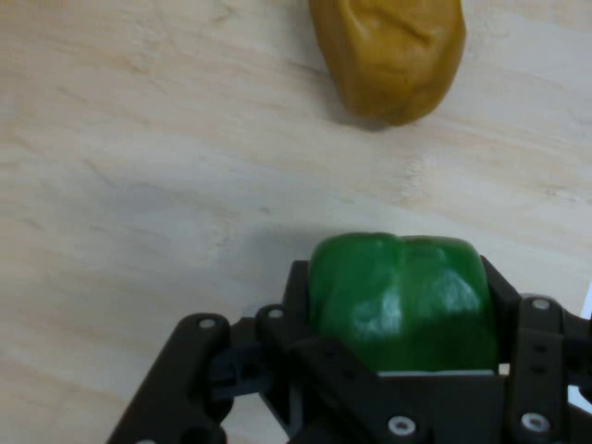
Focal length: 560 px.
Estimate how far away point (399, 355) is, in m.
0.151
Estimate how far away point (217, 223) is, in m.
0.253
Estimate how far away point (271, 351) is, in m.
0.135
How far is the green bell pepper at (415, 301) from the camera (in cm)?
15.9
